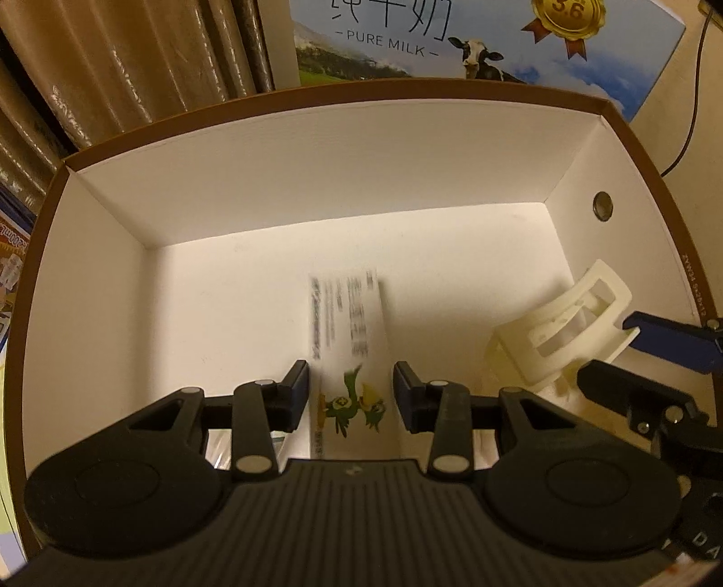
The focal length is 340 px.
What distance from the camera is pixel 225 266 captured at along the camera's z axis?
0.23 metres

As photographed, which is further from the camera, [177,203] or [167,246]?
[167,246]

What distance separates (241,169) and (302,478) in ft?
0.57

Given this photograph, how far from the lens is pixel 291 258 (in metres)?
0.24

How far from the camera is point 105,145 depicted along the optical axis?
0.14 m

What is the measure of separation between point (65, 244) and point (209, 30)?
3.352 ft

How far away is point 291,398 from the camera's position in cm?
10.7

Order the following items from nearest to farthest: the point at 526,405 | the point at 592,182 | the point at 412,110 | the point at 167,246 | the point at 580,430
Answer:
the point at 580,430, the point at 526,405, the point at 412,110, the point at 592,182, the point at 167,246

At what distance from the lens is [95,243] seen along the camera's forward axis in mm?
171

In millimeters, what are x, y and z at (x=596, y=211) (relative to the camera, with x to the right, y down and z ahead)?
(168, -52, 185)

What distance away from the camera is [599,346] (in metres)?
0.12

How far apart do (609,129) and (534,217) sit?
0.11 m

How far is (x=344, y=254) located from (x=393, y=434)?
4.91 inches

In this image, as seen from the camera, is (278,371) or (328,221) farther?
(328,221)

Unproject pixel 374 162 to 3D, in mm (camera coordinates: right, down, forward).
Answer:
(13, -74, 192)

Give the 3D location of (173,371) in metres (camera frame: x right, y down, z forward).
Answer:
(-0.125, 0.059, 0.206)

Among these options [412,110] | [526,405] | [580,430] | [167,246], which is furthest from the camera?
[167,246]

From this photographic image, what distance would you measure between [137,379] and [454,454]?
0.733ft

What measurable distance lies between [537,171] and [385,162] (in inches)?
4.52

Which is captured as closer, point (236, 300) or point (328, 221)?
point (236, 300)

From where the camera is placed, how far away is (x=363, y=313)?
20.8cm

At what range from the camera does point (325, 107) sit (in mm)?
149

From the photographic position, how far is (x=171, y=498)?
45 mm
